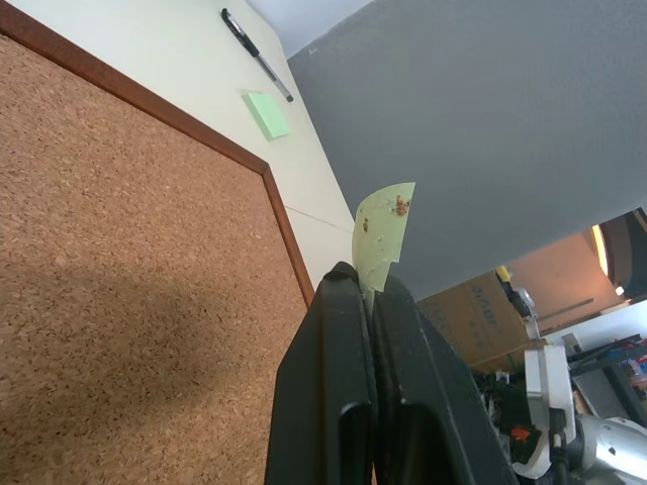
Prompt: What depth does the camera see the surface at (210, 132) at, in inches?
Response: Maybe 10.8 inches.

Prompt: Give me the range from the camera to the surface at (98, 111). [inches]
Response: About 7.3 inches from the camera.

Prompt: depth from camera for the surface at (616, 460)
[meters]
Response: Its depth is about 0.285 meters.

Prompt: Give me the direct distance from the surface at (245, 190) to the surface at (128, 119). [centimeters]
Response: ~9.8 centimeters

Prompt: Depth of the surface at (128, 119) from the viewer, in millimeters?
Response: It's roughly 202 millimeters from the lens.

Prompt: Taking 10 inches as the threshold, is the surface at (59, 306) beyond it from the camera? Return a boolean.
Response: false

